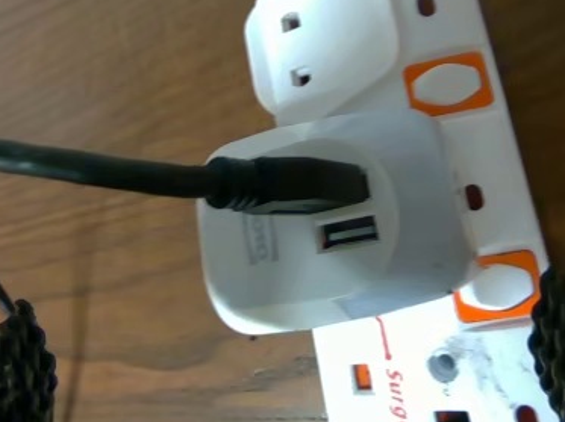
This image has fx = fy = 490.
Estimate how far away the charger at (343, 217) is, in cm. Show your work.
Actual size ≈ 6.3 cm
Edges: (201, 247), (456, 194)
Apparent size = √((456 − 201)² + (247 − 194)²) = 260 px
Distance = focal length × actual size / apparent size = 490 × 6.3 / 260 = 11.9 cm
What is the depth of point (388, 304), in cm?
10.6
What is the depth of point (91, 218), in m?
0.228
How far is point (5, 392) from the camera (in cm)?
7.8
